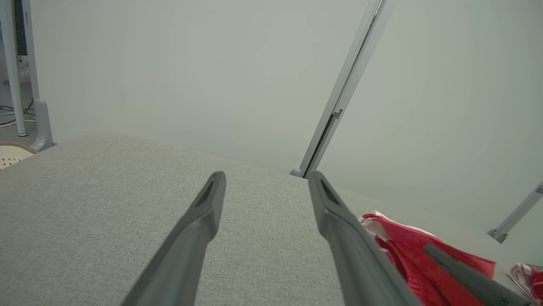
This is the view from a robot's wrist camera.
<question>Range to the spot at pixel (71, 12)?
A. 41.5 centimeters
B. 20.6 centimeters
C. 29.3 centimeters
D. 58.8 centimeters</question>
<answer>D</answer>
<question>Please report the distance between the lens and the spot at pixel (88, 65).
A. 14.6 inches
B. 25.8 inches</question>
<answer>B</answer>
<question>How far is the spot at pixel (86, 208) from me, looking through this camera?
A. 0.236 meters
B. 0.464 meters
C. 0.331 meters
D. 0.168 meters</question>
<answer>A</answer>
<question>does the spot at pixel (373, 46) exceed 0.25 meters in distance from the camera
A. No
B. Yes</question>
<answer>B</answer>
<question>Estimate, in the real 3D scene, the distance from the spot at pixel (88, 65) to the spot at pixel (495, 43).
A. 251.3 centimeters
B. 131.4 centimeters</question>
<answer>B</answer>
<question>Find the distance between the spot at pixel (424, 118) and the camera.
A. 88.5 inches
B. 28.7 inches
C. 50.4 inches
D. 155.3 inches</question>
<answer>B</answer>
